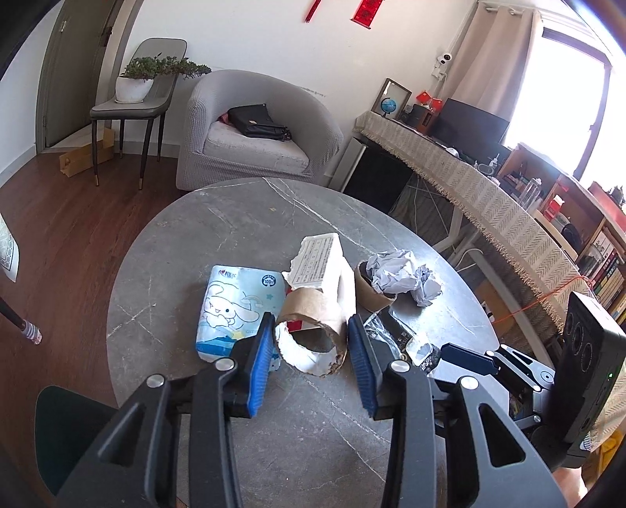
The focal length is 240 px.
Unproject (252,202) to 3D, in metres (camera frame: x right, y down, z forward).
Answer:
(-0.073, -0.071, 0.291)

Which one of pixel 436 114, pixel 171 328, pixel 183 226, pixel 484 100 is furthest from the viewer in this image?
pixel 436 114

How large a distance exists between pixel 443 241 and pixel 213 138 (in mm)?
1245

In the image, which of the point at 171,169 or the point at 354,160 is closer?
the point at 171,169

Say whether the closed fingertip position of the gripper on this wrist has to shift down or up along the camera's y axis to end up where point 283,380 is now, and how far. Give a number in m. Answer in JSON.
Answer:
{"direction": "down", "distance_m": 0.047}

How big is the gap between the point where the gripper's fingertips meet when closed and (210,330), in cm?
6.1

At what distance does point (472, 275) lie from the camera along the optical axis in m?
1.023

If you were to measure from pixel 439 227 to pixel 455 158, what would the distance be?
2.081ft

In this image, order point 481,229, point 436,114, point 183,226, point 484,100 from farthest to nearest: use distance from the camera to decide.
point 436,114, point 484,100, point 481,229, point 183,226

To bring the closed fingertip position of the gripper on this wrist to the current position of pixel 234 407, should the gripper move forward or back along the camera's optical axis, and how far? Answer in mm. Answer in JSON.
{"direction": "back", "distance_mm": 67}

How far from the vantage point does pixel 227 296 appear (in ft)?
0.521

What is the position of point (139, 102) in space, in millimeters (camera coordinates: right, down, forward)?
(-890, -817, 806)

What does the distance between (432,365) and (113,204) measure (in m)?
1.297

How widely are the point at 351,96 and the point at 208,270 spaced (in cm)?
167.3

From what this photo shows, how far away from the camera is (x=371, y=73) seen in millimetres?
1256

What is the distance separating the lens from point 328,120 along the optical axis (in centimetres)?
100.5

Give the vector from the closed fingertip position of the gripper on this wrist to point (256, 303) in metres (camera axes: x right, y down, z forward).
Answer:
(-0.037, -0.004, 0.031)

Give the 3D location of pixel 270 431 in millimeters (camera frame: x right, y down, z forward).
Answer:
(-24, 104, 116)

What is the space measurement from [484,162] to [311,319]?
1.467 m

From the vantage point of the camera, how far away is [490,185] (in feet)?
2.306

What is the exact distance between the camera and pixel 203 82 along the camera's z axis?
76.4 centimetres

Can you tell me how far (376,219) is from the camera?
0.406m

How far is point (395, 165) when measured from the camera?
151.5 centimetres

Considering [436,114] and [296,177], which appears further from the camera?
[436,114]

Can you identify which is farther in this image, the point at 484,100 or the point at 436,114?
the point at 436,114

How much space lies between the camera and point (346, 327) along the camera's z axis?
4.59 inches

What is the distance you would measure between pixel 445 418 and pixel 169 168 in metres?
1.629
